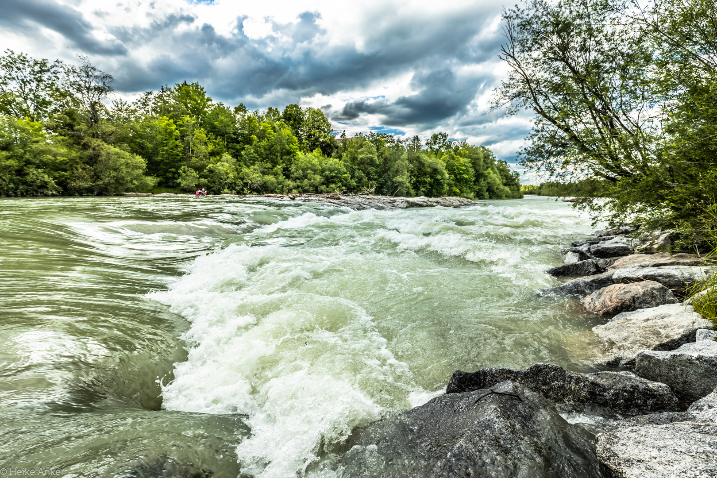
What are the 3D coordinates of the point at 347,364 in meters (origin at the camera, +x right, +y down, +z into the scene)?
(-0.13, 1.53, 3.31)

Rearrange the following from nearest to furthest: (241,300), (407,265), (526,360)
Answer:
(526,360), (241,300), (407,265)

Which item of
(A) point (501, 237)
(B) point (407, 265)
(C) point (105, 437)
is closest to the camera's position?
(C) point (105, 437)

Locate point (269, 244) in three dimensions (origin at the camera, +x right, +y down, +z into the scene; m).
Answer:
(-3.06, 0.21, 9.30)

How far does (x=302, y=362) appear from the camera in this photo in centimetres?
331

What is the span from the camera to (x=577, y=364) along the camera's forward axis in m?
3.35

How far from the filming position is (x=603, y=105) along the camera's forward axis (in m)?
6.88

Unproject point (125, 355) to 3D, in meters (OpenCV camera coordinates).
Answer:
(-2.58, 1.29, 2.98)

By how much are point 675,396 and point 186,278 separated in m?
7.36

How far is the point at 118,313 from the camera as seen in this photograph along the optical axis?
3.73 metres

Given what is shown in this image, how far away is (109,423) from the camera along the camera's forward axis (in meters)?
2.00

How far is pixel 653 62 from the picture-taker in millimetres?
5344

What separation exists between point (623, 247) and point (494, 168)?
262 ft

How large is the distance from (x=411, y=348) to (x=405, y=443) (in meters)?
1.82

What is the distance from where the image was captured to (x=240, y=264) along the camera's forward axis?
6.80 meters

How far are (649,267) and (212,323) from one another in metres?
8.19

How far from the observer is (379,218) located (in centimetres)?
1841

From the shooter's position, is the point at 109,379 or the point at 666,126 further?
the point at 666,126

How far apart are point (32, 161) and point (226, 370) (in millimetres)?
32602

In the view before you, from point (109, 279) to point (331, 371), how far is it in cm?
459

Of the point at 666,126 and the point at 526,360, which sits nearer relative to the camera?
the point at 526,360

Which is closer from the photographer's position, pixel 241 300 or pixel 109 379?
pixel 109 379

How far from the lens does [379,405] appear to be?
2.65m
